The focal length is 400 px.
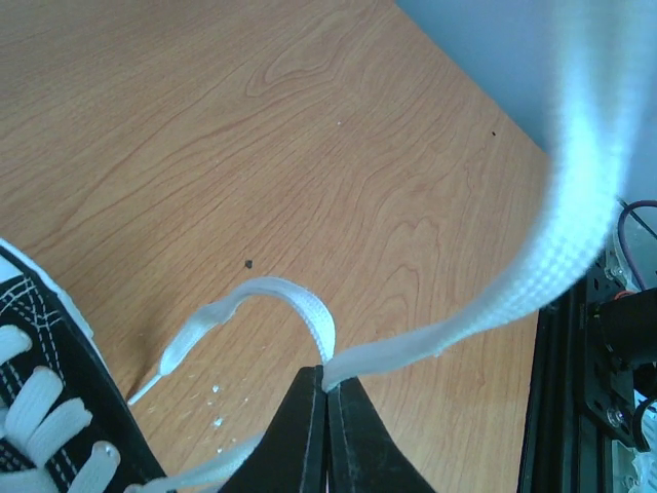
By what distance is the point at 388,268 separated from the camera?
29.7 centimetres

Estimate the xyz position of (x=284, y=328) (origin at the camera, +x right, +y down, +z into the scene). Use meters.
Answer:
(-0.023, 0.046, 0.233)

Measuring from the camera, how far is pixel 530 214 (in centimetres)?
44.4

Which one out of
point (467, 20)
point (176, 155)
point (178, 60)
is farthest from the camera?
point (467, 20)

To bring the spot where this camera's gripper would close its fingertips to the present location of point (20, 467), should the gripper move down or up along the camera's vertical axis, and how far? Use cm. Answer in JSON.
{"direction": "down", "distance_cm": 2.9}

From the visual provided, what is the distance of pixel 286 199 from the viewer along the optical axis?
0.904 feet

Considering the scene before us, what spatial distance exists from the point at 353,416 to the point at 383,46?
45.3cm

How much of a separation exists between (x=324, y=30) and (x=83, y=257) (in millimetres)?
320

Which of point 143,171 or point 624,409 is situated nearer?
point 143,171

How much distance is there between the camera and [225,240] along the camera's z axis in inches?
9.36

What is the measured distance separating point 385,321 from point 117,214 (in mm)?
177

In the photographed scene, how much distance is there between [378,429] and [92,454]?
100 millimetres

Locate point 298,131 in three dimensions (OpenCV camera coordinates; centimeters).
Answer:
(-2.0, -9.0, 31.1)

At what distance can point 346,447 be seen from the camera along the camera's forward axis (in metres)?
0.06

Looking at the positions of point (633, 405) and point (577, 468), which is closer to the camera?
point (577, 468)

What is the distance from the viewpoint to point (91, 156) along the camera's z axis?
218 mm

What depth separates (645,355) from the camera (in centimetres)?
35.1

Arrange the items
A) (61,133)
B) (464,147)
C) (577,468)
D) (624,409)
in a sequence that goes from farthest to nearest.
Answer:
(464,147)
(624,409)
(577,468)
(61,133)

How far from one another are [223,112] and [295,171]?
0.06 metres

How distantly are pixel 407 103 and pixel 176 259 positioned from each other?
300 millimetres

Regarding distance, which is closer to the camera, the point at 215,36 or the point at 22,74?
the point at 22,74

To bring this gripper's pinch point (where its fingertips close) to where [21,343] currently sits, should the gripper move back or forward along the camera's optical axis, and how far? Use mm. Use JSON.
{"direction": "forward", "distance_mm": 33}

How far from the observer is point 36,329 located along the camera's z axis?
5.55 inches

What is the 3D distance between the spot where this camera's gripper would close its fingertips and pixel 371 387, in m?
0.16

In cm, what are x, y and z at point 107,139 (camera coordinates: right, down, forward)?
(-12.4, -6.2, 22.7)

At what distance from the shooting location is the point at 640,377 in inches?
14.96

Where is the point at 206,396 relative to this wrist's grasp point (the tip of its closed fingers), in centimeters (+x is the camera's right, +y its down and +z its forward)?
(-5.8, 3.8, 10.0)
